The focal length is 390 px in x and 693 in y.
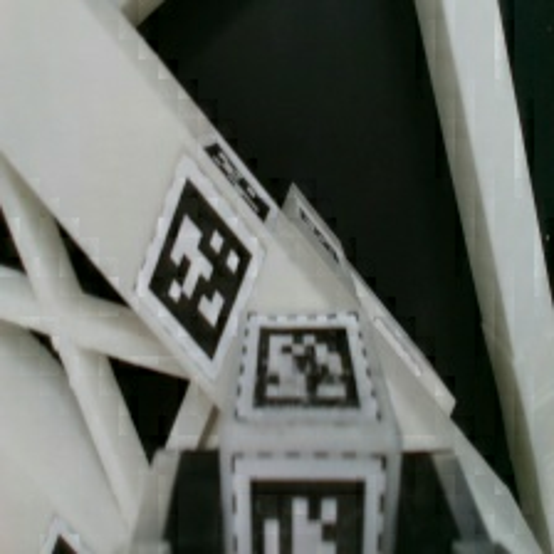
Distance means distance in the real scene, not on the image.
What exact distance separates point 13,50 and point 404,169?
161 mm

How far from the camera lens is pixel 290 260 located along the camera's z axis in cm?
9.7

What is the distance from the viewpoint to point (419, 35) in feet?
0.607

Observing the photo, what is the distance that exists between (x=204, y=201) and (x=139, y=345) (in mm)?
35

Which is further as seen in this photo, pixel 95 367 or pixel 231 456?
pixel 95 367

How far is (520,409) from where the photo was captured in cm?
18.2

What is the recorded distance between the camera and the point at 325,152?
0.192 meters

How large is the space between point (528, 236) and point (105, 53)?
0.551ft

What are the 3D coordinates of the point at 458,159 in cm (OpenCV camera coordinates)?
(8.2, -2.9, 18.0)

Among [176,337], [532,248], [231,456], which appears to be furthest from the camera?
[532,248]

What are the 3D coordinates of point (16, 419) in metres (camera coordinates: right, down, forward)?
(-0.078, 0.024, 0.115)

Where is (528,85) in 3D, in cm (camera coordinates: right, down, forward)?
(11.8, -5.0, 18.7)

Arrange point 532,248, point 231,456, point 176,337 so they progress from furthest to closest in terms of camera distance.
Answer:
point 532,248 > point 176,337 > point 231,456

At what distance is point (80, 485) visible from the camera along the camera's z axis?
0.386ft

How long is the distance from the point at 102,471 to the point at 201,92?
0.109m

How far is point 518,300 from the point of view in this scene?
0.173 meters

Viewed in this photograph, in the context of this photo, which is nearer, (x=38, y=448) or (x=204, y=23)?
(x=38, y=448)

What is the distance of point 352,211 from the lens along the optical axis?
0.197m

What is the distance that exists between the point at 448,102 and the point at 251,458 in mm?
150

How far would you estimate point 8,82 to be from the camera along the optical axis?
0.097 metres

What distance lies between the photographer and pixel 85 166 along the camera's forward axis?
100mm

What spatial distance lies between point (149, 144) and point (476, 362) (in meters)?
0.179

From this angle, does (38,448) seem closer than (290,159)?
Yes
